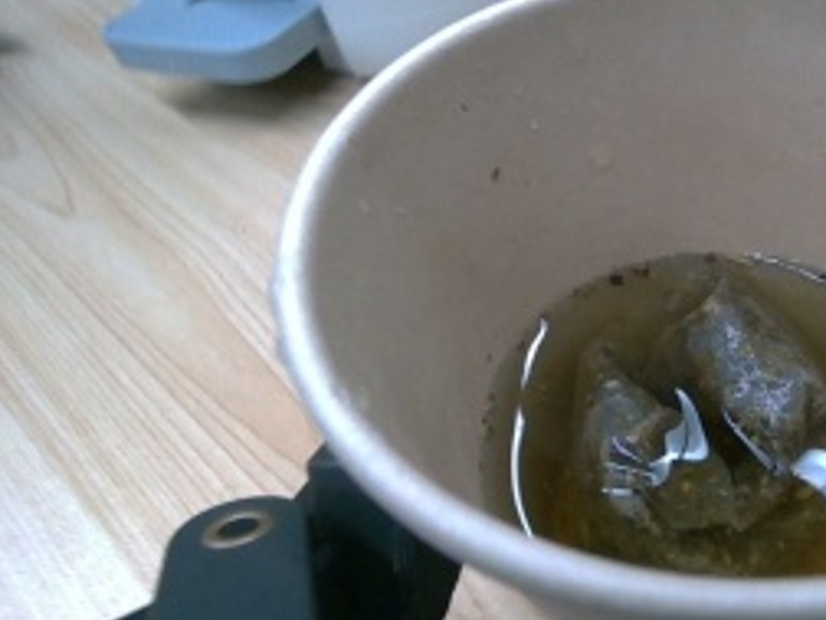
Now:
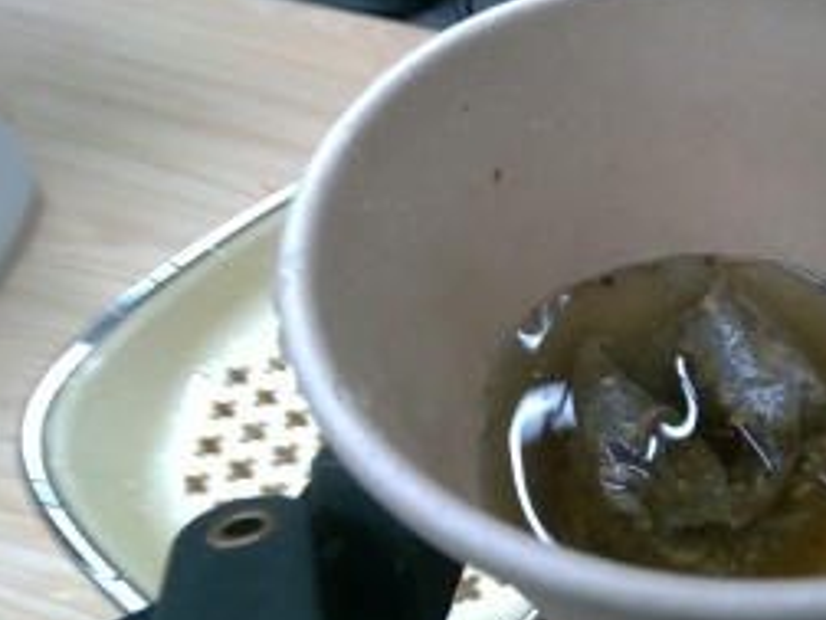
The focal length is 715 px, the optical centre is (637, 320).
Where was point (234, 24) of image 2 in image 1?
out of view
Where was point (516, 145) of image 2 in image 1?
moved
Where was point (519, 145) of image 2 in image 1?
moved
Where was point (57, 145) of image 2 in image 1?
out of view
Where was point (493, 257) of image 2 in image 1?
moved
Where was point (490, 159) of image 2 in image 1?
moved
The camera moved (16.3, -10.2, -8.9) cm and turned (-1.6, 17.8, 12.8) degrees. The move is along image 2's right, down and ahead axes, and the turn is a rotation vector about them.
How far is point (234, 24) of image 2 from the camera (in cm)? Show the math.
In image 1: out of view, so can't triangulate
Estimated depth ~ 50.1 cm
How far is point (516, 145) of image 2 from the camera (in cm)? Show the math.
In image 1: it moved, so can't triangulate
Estimated depth ~ 9.4 cm
